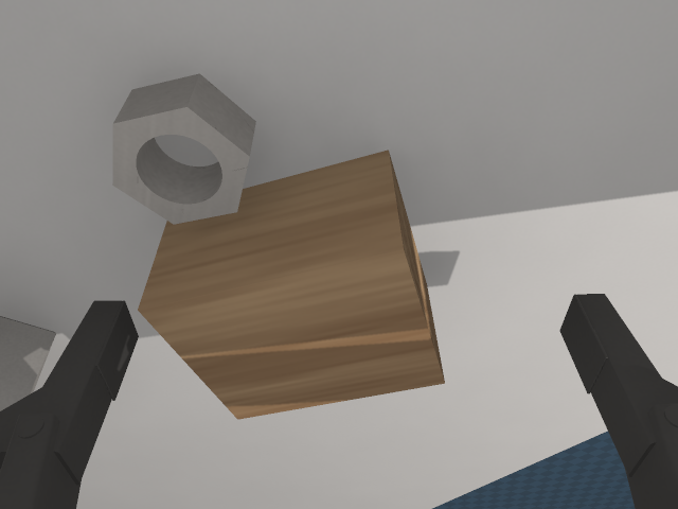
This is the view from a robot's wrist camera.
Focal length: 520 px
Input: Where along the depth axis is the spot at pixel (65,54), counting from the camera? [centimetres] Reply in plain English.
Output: The distance between the lens and the spot at pixel (65,54) is 10.2 centimetres.
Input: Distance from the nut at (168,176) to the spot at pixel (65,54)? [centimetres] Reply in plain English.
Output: The straight-line distance between the spot at pixel (65,54) and the nut at (168,176) is 3.0 centimetres.
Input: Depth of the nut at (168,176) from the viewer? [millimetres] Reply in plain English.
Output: The nut at (168,176) appears at a camera distance of 115 millimetres.
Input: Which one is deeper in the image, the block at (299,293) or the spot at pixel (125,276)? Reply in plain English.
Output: From the camera's viewpoint, the farther of the spot at pixel (125,276) and the block at (299,293) is the spot at pixel (125,276).
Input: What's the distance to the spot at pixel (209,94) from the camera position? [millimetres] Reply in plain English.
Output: Seen from the camera, the spot at pixel (209,94) lies at a depth of 103 millimetres.
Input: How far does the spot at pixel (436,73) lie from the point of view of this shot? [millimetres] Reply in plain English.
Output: The camera sees the spot at pixel (436,73) at a depth of 106 millimetres.
